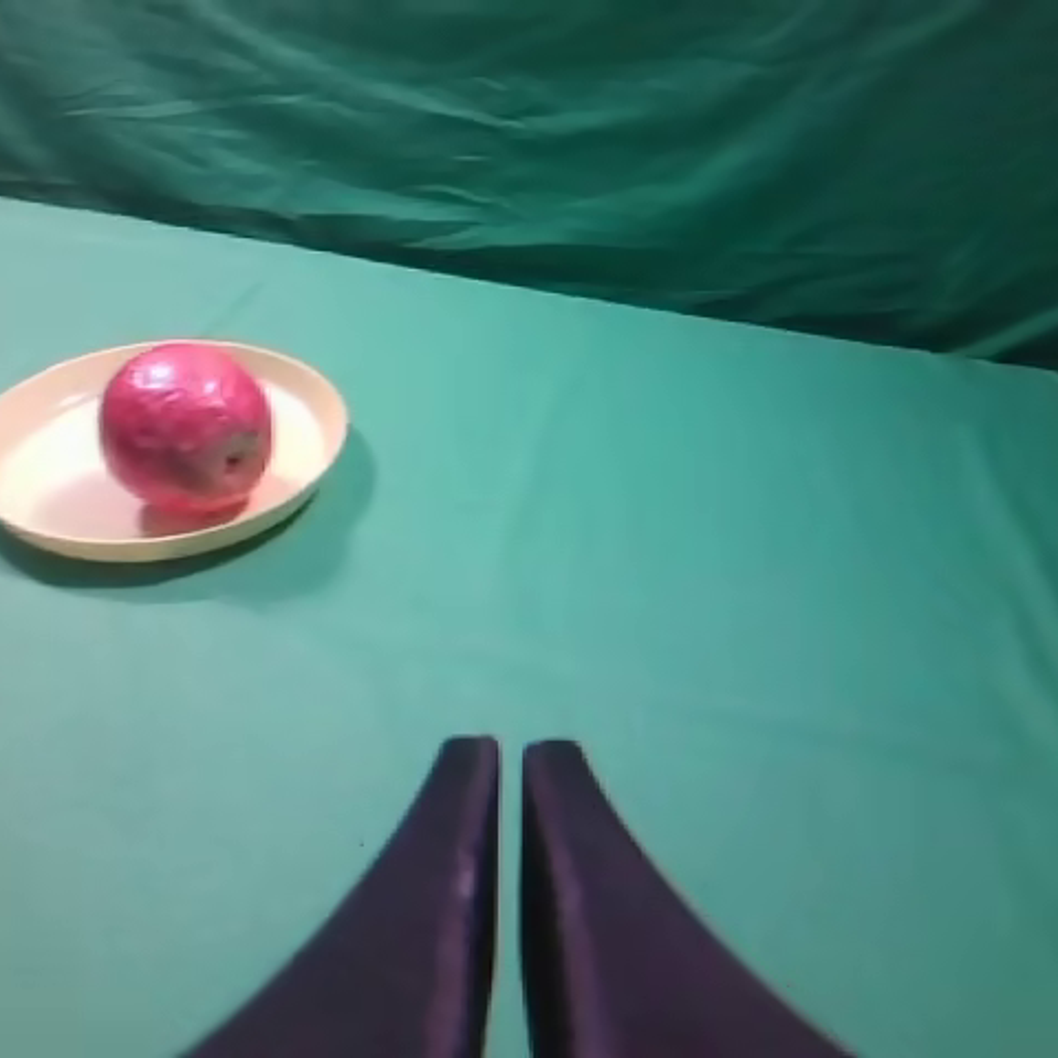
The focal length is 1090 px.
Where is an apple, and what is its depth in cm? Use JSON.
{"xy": [184, 413], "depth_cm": 48.2}
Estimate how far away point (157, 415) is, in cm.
48.1
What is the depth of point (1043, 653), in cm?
48.5
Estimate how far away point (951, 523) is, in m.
0.56
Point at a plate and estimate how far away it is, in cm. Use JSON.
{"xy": [31, 461], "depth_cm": 55.7}
